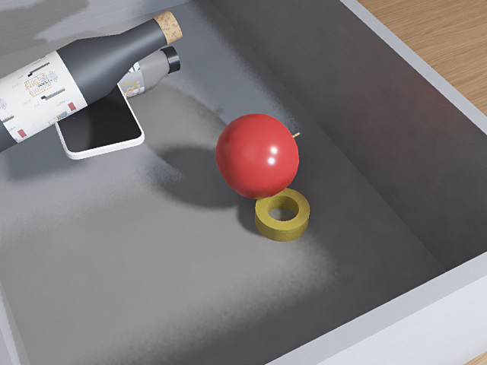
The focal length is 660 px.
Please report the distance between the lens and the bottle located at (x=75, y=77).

Approximately 61.8 cm.

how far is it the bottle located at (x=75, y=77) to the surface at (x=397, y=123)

Approximately 30.2 cm.

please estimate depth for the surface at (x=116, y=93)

Approximately 67.9 cm.

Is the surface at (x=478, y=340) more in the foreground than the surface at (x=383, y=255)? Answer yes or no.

Yes.

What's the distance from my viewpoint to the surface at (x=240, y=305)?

Approximately 59.7 cm.

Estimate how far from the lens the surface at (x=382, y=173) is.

Approximately 66.6 cm.

